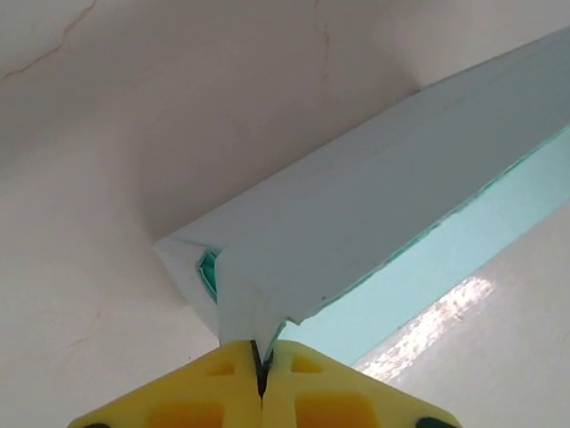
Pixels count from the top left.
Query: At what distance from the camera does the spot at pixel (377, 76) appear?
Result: 9.7in.
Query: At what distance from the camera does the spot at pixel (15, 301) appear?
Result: 8.0in.
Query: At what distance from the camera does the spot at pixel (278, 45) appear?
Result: 9.2in.
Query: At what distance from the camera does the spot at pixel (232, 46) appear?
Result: 8.9in.
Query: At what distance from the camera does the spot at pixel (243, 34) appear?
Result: 9.0in.
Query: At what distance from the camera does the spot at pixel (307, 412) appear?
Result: 2.9in.
